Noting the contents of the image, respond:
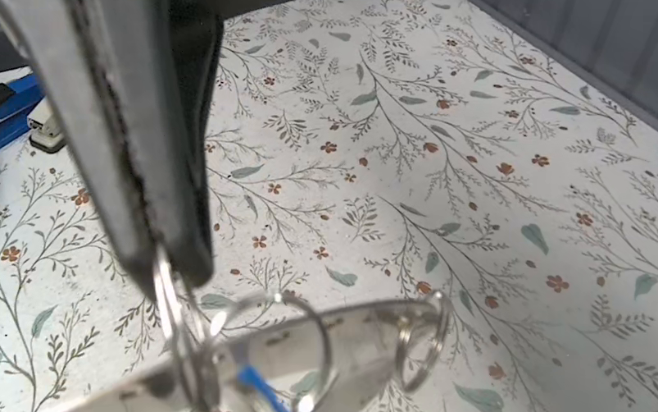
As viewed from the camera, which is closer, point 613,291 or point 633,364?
point 633,364

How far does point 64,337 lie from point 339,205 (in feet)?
0.835

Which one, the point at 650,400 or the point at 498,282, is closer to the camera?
the point at 650,400

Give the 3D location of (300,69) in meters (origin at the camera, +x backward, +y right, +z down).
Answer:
(-0.663, -0.038, -0.159)

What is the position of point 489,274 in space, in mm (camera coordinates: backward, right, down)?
(-485, 130, 50)

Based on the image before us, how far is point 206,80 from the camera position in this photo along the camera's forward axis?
0.369ft

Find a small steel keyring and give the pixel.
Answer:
(174, 328)

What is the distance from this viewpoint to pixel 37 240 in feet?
1.551

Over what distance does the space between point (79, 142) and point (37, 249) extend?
45.8 centimetres

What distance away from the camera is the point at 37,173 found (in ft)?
1.722

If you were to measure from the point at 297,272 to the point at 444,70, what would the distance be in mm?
337

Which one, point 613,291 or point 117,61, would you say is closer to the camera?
point 117,61

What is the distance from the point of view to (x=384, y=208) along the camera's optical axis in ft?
1.725

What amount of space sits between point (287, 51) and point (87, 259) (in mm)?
355

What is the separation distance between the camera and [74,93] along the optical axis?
0.069 metres

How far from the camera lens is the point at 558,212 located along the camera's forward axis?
53.6 centimetres

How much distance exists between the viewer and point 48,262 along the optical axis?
45.9 cm

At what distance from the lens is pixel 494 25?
0.754m
